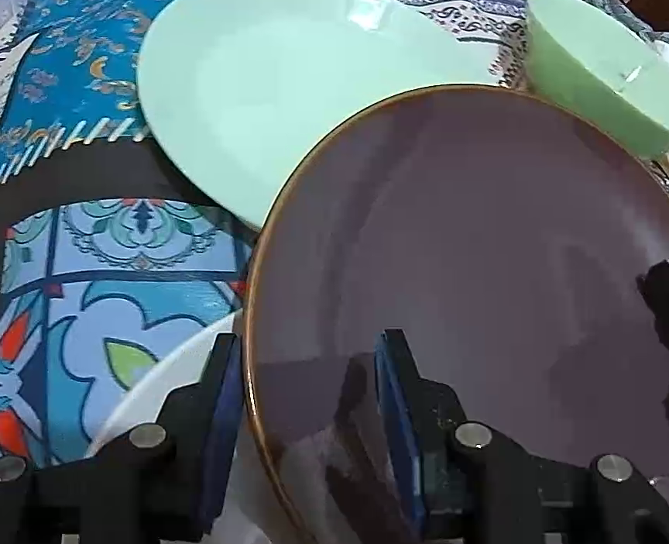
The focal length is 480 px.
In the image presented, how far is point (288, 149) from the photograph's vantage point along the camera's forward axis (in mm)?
191

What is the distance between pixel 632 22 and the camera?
1.485 feet

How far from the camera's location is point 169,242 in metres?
0.155

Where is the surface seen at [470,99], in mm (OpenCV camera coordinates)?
(49, -61, 157)

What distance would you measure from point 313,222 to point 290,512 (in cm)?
7.9

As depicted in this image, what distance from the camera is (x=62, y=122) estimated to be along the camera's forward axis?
6.69 inches

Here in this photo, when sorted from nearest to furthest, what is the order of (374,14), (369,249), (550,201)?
(369,249)
(550,201)
(374,14)

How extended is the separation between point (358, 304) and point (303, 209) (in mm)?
31

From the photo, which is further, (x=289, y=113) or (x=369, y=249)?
(x=289, y=113)

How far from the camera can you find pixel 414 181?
5.96 inches

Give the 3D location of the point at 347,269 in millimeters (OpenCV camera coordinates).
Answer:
(4, -1, 138)

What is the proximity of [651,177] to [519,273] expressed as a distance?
83 mm

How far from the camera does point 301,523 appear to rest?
0.338ft

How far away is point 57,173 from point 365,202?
118mm

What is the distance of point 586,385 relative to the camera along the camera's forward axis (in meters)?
0.150

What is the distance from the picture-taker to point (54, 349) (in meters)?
0.129

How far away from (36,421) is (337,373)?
0.307 feet

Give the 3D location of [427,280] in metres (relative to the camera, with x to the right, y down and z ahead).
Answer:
(0.029, 0.003, 0.148)

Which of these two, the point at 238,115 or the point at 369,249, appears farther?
the point at 238,115

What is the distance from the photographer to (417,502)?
0.234ft

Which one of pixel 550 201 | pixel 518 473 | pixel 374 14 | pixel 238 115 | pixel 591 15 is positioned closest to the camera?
pixel 518 473

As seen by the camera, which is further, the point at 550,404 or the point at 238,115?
the point at 238,115

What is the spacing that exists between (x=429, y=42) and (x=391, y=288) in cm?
17.5
